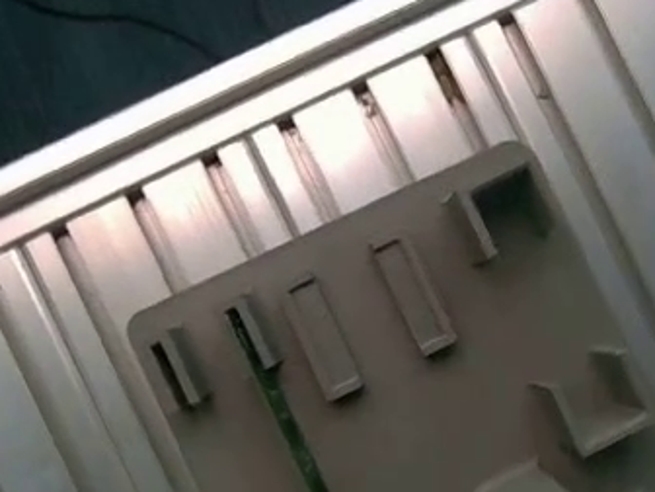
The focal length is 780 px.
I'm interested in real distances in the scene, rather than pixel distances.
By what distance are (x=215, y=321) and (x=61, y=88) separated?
1009mm

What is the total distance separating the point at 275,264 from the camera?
14.38 inches

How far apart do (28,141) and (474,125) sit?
1039 millimetres

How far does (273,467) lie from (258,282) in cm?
8.6

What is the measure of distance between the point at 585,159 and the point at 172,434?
23.9 cm

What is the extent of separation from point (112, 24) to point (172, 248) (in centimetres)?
99.0

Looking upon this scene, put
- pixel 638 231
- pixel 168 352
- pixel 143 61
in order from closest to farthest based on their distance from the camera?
pixel 168 352
pixel 638 231
pixel 143 61

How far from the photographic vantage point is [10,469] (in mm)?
370

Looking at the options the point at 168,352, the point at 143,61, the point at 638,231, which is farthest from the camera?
the point at 143,61

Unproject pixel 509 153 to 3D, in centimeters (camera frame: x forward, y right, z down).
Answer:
(36.4, 8.7, -4.4)

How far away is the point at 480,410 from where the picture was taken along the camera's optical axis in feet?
1.16

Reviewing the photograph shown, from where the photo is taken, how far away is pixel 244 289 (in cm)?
36.4

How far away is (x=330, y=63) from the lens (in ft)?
1.25

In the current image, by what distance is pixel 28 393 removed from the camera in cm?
37.3

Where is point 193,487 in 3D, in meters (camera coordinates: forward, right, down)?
(0.365, -0.063, 0.114)

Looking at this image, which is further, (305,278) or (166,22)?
(166,22)

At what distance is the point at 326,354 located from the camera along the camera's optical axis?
1.154 feet

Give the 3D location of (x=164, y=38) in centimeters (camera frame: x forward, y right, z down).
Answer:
(126.1, -25.4, -32.6)

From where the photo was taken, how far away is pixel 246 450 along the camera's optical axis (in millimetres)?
359

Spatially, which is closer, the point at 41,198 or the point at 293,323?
the point at 293,323

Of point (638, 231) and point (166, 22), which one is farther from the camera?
point (166, 22)

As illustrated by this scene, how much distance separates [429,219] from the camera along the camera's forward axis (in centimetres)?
36.4
